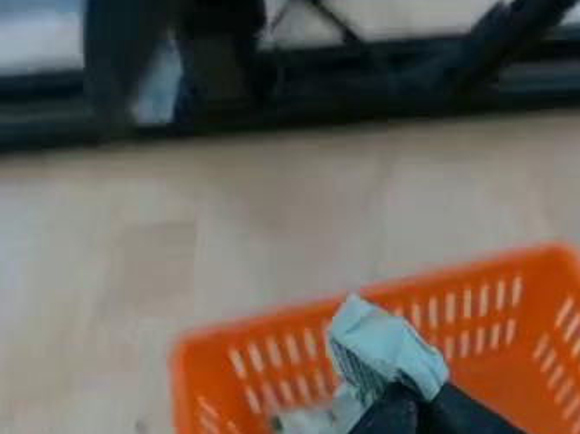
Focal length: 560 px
- Is the orange tray seen at 520,322 within a radius of 6 cm around the gripper fingertips?
- No.
